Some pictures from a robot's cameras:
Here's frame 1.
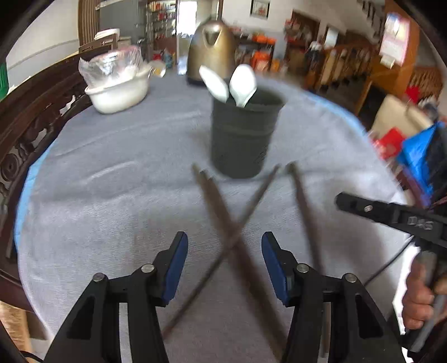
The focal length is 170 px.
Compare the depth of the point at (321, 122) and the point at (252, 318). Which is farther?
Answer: the point at (321, 122)
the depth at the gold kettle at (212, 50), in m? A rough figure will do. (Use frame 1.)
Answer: 0.33 m
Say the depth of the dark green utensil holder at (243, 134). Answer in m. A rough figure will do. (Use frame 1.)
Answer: 0.16 m
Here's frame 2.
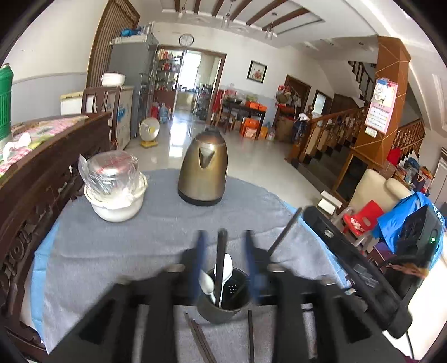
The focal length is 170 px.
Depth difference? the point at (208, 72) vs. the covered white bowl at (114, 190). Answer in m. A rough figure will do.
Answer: 3.32 m
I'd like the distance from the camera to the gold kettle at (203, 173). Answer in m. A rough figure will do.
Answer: 0.48 m
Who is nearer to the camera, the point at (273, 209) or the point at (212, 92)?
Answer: the point at (273, 209)
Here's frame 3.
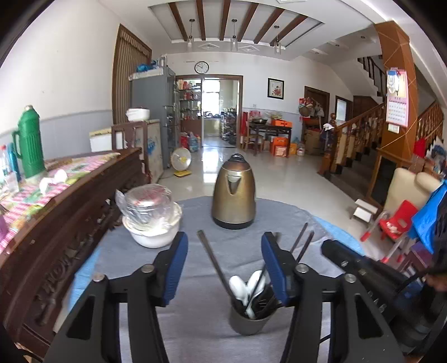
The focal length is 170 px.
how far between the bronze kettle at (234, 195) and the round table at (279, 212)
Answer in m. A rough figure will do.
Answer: 0.25 m
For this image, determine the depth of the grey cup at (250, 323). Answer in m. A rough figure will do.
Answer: 0.21 m
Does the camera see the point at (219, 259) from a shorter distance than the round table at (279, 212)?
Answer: yes
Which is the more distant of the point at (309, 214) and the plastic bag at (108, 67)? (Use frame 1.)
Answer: the plastic bag at (108, 67)
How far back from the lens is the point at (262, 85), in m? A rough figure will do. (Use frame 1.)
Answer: 0.48 m
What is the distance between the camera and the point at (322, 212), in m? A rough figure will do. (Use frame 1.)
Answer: 0.19 m
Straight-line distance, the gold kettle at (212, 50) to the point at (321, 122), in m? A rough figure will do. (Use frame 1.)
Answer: 0.33 m
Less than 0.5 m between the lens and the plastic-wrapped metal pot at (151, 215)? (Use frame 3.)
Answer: yes
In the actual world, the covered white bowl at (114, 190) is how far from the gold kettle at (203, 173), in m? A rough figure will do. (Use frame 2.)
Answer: 0.24 m
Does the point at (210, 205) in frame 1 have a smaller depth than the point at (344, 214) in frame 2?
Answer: yes
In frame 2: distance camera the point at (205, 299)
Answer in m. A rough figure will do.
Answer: 0.21 m
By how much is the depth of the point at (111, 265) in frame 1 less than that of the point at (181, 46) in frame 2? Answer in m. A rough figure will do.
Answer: 2.79 m
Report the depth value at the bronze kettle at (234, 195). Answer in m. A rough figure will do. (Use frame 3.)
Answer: 0.51 m
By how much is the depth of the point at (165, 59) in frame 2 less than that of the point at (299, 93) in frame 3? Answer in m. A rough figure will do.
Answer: 0.75 m
